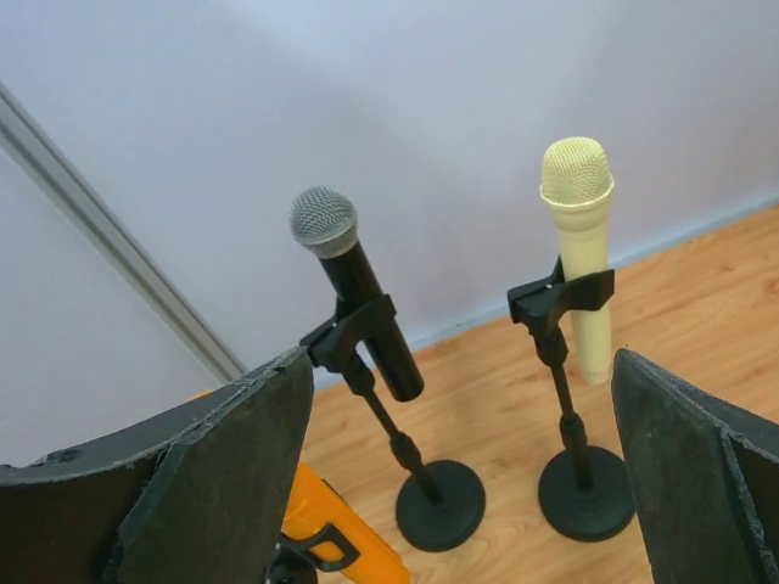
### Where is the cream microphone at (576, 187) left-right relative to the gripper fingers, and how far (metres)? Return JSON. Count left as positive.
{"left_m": -0.072}

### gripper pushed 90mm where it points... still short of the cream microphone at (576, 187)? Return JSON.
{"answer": true}

